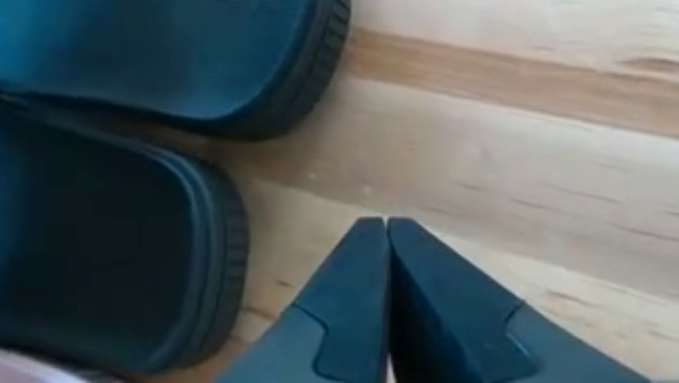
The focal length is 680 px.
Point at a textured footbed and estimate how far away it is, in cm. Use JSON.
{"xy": [22, 232], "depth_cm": 26.2}
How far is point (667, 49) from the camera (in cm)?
20.1
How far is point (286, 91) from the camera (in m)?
0.228
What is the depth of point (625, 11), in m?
0.208
